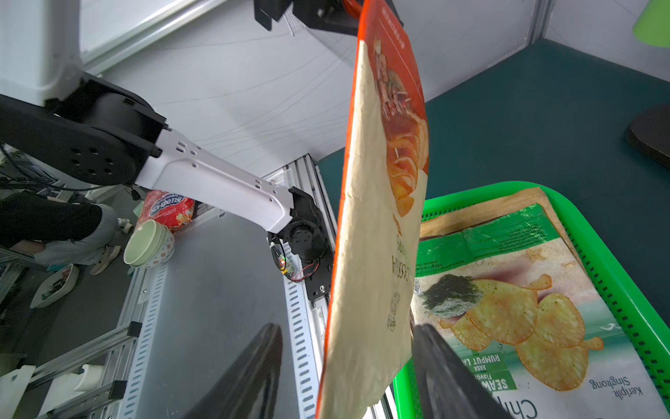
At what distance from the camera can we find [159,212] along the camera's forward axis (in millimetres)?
745

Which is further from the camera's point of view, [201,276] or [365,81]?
[201,276]

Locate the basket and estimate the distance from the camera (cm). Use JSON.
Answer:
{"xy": [490, 190], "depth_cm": 36.8}

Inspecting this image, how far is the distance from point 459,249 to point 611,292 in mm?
160

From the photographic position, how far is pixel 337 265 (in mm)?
92

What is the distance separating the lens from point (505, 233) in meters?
0.30

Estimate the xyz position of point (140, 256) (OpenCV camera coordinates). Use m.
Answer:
(-0.507, 0.122, 0.587)

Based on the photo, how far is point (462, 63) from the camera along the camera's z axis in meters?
0.66

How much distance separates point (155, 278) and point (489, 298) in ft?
2.58

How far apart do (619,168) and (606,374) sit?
38.7 centimetres

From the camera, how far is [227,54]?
1.681 feet

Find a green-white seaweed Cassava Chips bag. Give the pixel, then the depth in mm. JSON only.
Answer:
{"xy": [526, 289], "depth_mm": 263}

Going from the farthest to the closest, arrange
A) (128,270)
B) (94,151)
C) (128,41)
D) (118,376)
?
(128,270) > (118,376) > (128,41) > (94,151)

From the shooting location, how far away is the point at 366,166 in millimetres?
110

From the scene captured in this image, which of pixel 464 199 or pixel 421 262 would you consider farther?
pixel 464 199

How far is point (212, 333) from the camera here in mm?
492

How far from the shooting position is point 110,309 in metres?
0.68

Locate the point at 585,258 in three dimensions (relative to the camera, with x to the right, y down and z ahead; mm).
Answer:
(304, 64, 294)

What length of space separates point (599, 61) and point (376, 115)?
813 mm
